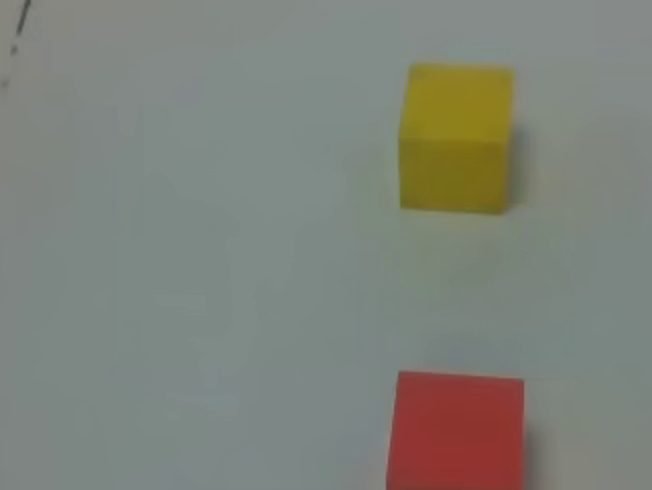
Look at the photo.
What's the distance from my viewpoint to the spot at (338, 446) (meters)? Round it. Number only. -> 0.42
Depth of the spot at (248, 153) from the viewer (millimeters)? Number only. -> 516
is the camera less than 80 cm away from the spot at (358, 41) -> Yes
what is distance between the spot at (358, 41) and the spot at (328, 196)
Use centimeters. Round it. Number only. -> 9
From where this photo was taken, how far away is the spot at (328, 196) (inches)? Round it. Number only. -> 20
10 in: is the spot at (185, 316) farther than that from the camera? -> Yes
